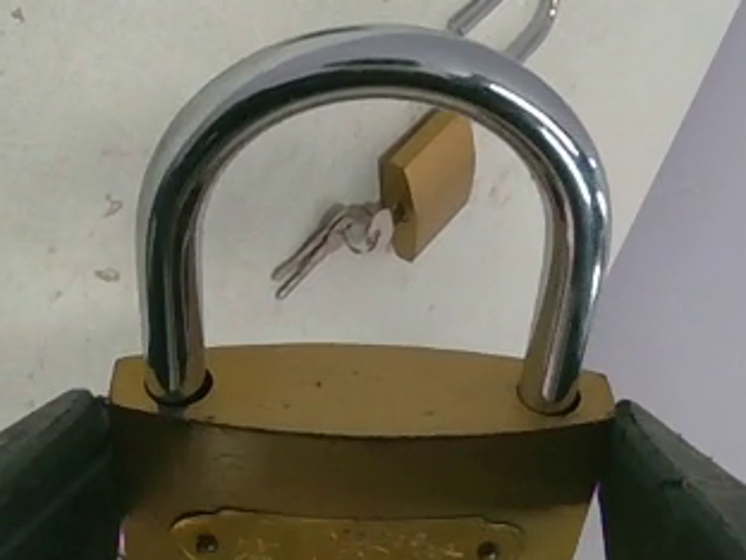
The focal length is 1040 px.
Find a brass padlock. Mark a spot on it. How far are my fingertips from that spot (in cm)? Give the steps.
Where the fingertips would meet: at (355, 415), depth ≈ 14.9 cm
Brass padlock: at (357, 477), depth ≈ 12.9 cm
Ahead = object depth - fingertip depth = 12.9 - 14.9 = -2.0 cm
Right of the fingertips ≈ 0.1 cm
Down from the fingertips ≈ 0.5 cm
Straight-line distance = √(ahead² + right² + down²) = √((-2.0)² + 0.1² + 0.5²) = 2.1 cm
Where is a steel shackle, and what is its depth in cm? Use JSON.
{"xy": [331, 68], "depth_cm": 11.5}
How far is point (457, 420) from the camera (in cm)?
13.0
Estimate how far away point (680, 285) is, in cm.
79.2
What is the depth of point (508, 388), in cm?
13.9
